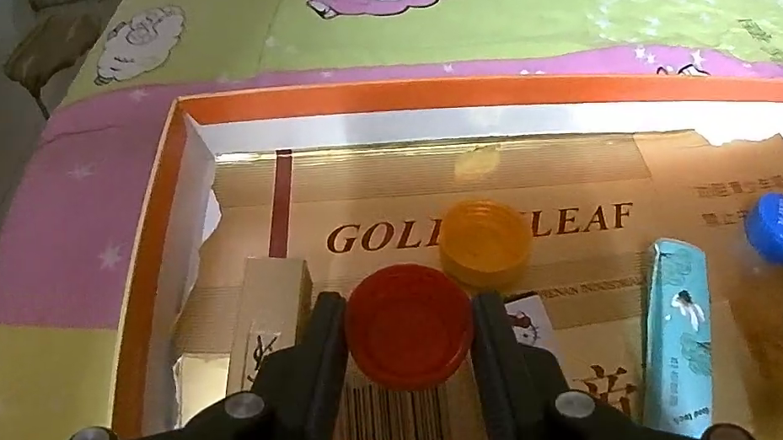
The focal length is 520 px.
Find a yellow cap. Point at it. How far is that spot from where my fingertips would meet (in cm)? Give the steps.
Where the fingertips would meet: pixel (410, 308), depth ≈ 13.1 cm
Yellow cap: pixel (485, 242), depth ≈ 16.3 cm
Forward = object depth - fingertip depth = 16.3 - 13.1 = 3.2 cm
Right of the fingertips ≈ 2.4 cm
Down from the fingertips ≈ -1.3 cm
Total distance = sqrt(forward^2 + right^2 + down^2) = sqrt(3.2^2 + 2.4^2 + (-1.3)^2) = 4.2 cm
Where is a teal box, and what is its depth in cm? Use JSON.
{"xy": [677, 343], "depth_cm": 13.4}
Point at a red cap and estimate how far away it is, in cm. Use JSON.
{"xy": [410, 326], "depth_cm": 11.5}
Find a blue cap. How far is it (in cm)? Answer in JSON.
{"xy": [778, 225], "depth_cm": 16.4}
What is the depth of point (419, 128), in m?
0.197
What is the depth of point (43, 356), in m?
0.138
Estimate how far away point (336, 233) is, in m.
0.175
